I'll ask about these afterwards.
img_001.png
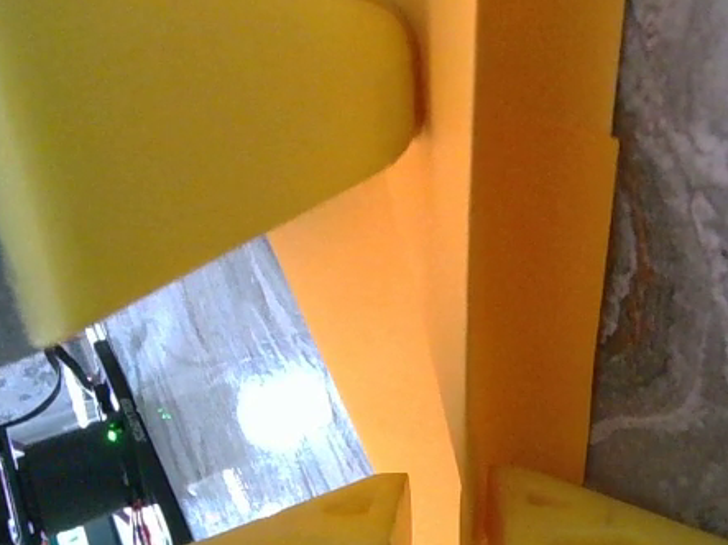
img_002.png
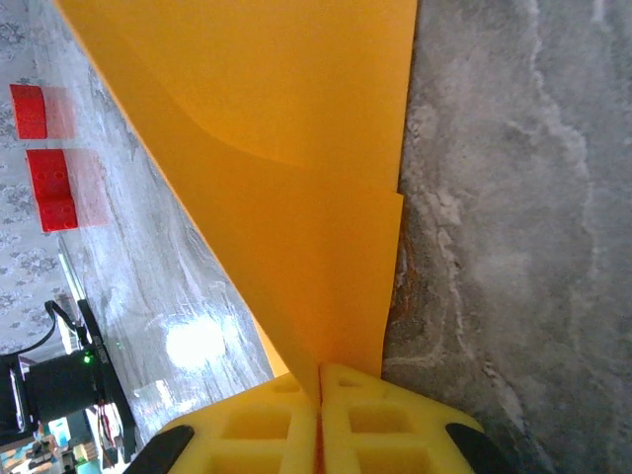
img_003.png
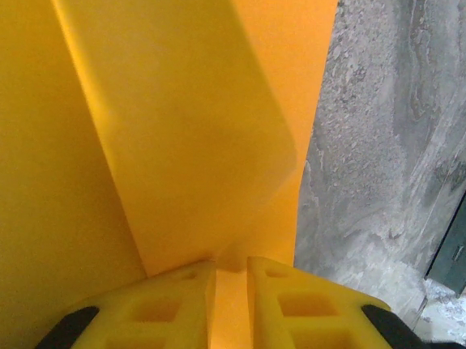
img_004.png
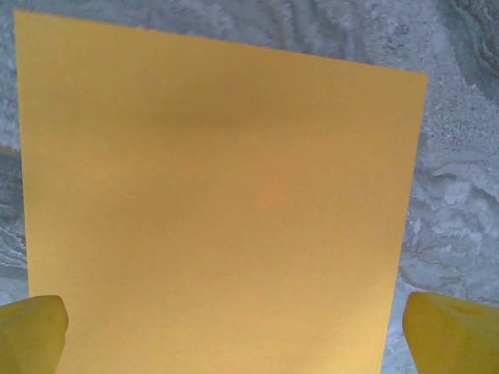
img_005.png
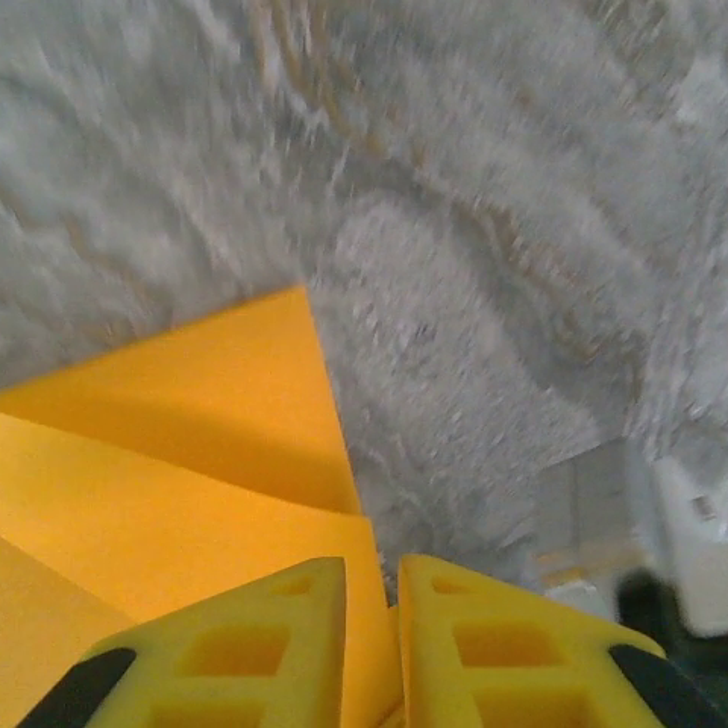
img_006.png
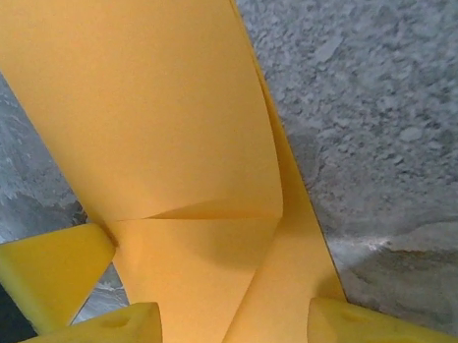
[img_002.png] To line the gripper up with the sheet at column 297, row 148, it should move 0.2 inches left and 2.1 inches up.
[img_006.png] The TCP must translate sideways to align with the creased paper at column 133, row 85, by 1.1 inches left.
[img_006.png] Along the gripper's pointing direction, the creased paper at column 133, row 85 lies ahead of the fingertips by 1.3 inches.
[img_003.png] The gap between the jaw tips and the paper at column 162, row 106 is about 2.2 inches.
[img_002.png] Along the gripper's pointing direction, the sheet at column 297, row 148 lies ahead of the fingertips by 0.4 inches.
